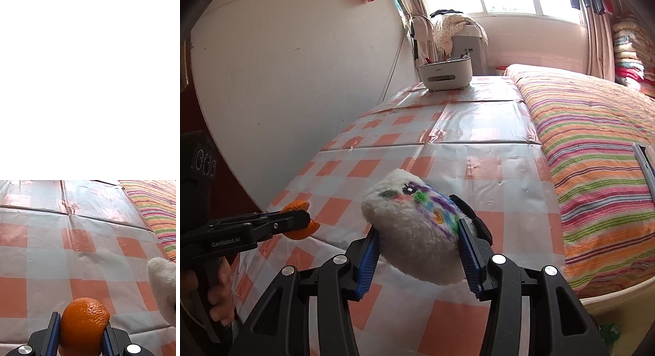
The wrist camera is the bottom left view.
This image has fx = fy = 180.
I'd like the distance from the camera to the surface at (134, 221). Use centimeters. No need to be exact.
Somewhere near 43 centimeters.

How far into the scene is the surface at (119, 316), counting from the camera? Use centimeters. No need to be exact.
About 23 centimeters from the camera.

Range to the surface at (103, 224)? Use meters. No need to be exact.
About 0.36 meters from the camera.

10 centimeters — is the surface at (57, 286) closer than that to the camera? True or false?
false

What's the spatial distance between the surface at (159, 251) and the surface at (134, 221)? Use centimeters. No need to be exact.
roughly 10 centimeters

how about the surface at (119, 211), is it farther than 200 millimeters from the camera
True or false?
true

